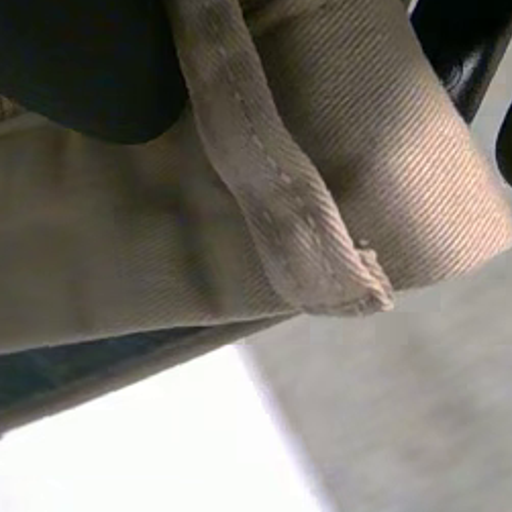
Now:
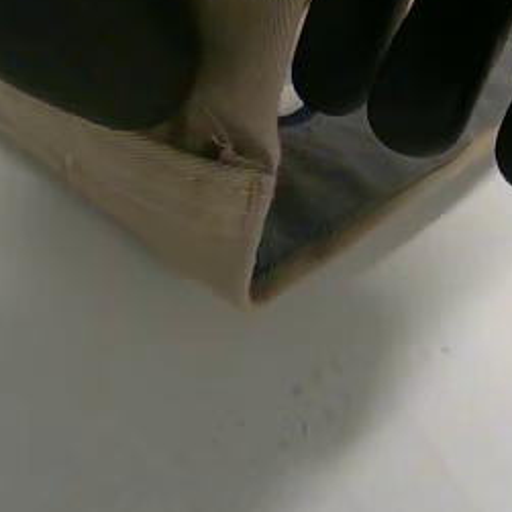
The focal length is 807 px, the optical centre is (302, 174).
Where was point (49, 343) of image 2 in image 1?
out of view
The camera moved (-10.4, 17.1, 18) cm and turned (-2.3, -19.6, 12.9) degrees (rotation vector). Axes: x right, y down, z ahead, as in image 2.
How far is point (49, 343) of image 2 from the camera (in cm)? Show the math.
Same point in image 1: out of view, so can't triangulate
Depth by eye ≈ 13.0 cm
